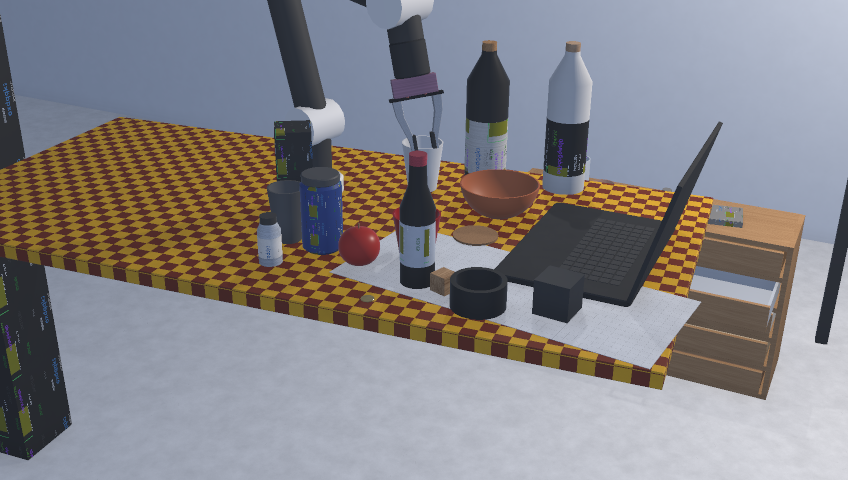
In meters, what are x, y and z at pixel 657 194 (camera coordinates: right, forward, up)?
(0.492, 2.022, 0.096)

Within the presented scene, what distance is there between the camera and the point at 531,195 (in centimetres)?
185.3

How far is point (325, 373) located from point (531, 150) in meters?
1.820

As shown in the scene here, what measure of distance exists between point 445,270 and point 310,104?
1.700 feet

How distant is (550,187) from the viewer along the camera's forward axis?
2.023 metres

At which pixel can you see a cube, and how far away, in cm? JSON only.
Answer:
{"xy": [441, 281], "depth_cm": 158.9}

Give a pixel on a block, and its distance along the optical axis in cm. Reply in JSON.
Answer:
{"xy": [558, 294], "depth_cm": 150.6}

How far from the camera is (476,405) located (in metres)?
2.904

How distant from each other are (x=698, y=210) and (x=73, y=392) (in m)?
1.991

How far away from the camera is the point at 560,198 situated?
199.7 centimetres

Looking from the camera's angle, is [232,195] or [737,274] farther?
[737,274]

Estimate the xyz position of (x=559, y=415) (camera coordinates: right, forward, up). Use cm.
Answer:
(40.4, 286.1, -52.3)

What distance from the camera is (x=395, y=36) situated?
1721mm

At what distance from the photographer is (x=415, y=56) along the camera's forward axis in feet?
5.656

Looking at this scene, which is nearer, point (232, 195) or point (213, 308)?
point (232, 195)

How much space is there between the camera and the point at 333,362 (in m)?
3.120

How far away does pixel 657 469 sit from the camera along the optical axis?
2.633 metres

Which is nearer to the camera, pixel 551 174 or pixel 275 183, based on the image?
pixel 275 183

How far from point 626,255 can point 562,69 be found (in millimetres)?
435
